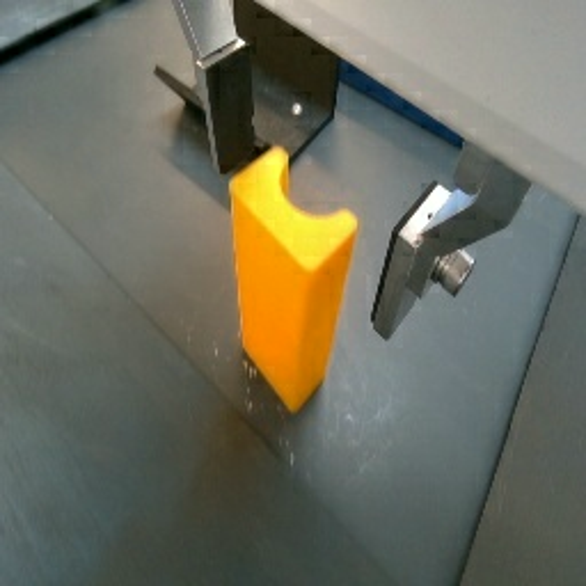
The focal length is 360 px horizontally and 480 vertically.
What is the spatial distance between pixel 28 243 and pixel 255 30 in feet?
0.794

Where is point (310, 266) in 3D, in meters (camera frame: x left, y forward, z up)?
(-0.009, 0.129, 0.007)

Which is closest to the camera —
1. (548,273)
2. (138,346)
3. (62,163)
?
(138,346)

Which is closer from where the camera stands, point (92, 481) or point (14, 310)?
point (92, 481)

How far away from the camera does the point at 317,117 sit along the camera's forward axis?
1.066 ft

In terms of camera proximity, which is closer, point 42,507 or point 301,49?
point 42,507

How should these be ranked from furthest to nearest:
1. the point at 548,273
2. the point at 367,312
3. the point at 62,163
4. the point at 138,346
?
1. the point at 62,163
2. the point at 548,273
3. the point at 367,312
4. the point at 138,346

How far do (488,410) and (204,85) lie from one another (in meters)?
0.205

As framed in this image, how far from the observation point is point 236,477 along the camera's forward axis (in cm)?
16.1

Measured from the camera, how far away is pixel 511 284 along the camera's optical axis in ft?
0.842

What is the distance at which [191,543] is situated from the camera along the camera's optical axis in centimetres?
12.6

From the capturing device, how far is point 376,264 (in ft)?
0.855

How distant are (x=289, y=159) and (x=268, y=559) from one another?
9.04 inches

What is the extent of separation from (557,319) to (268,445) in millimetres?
194

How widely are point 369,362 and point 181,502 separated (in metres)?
0.131

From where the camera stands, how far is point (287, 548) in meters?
0.146

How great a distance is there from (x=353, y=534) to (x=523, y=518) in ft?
0.261

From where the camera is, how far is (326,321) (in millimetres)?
166

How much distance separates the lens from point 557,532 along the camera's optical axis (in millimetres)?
155

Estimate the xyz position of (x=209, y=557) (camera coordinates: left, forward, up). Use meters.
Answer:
(0.027, 0.126, -0.071)

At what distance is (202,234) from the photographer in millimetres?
267

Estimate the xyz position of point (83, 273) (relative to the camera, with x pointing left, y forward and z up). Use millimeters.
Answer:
(125, 219, 9)

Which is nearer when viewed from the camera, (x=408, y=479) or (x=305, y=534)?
(x=305, y=534)
